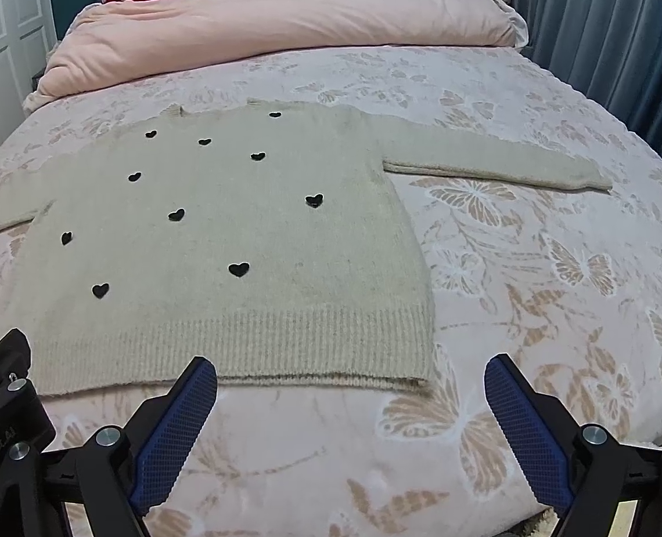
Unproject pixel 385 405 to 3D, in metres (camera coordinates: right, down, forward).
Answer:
(0.041, 0.105, 0.260)

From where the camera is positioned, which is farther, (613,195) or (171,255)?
(613,195)

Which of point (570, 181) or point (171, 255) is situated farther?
point (570, 181)

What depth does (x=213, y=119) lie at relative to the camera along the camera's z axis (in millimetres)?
571

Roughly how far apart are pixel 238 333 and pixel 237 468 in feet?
0.367

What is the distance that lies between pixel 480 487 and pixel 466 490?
12mm

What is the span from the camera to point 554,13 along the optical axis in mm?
1238

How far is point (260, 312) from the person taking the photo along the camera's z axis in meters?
0.305

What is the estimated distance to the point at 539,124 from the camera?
64.8 cm

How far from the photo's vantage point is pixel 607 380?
0.846ft

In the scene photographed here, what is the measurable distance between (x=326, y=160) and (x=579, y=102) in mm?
868

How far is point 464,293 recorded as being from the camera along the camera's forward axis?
0.335 metres

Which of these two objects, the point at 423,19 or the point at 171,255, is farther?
the point at 423,19

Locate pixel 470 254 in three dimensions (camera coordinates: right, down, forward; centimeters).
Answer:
(15.1, -1.5, 37.0)

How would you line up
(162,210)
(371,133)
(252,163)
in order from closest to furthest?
1. (162,210)
2. (252,163)
3. (371,133)

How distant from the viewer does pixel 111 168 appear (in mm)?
468

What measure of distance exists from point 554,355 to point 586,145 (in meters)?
0.592

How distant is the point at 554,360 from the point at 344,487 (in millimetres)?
215

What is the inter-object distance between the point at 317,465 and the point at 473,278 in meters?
0.235

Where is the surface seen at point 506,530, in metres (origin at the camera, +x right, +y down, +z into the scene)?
(0.136, 0.210, 0.204)

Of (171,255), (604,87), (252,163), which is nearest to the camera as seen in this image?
(171,255)

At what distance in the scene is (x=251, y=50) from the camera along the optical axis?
2.794 feet

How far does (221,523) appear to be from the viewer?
197mm
